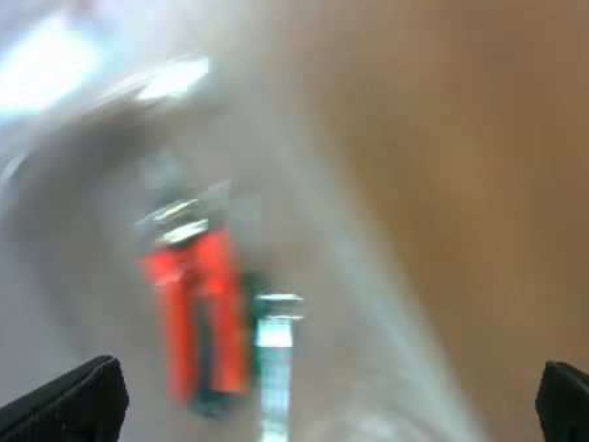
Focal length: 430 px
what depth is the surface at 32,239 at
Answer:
29.1cm
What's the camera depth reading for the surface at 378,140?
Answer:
33.3cm
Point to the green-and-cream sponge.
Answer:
I can't tell, because I don't see any green-and-cream sponge.
